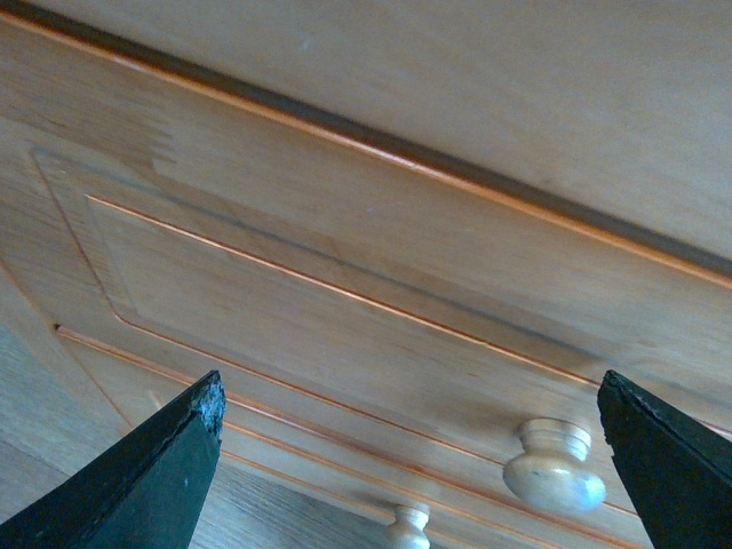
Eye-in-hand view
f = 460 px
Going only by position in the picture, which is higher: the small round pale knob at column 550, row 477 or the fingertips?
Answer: the fingertips
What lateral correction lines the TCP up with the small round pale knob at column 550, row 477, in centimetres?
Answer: right 3.6
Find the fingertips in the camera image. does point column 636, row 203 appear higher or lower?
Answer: higher
